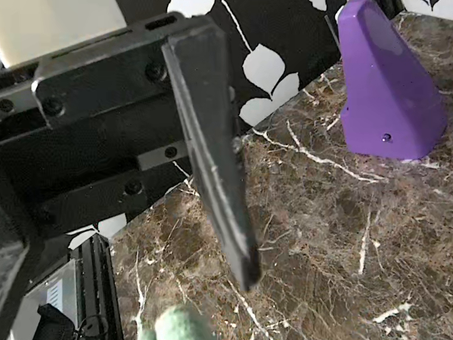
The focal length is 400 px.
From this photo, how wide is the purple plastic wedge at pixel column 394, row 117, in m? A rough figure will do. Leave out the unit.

0.10

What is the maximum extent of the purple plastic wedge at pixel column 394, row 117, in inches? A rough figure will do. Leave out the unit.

6

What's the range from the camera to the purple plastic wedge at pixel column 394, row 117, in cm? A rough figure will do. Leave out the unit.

50

